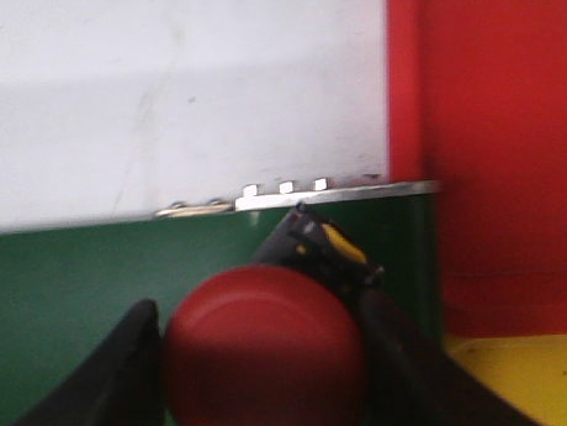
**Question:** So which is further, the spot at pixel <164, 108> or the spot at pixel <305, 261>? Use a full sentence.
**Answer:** Between the spot at pixel <164, 108> and the spot at pixel <305, 261>, the object deeper in the scene is the spot at pixel <164, 108>.

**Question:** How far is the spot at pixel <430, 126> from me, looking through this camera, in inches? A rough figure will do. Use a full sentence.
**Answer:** By my estimate, the spot at pixel <430, 126> is 12 inches from the camera.

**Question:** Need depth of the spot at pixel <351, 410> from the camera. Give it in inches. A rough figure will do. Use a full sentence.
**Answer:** The spot at pixel <351, 410> is at a depth of 4 inches.

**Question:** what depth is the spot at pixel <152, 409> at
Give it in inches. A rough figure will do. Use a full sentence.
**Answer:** The estimated depth of the spot at pixel <152, 409> from the camera is 4 inches.

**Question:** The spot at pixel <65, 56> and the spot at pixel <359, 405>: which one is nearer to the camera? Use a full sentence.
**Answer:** The spot at pixel <65, 56> and the spot at pixel <359, 405> differ in depth, and the closer of them is the spot at pixel <359, 405>.

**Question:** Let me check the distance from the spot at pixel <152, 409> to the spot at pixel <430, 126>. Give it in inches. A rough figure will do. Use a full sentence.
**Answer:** The estimated distance from the spot at pixel <430, 126> to the spot at pixel <152, 409> is 9 inches.

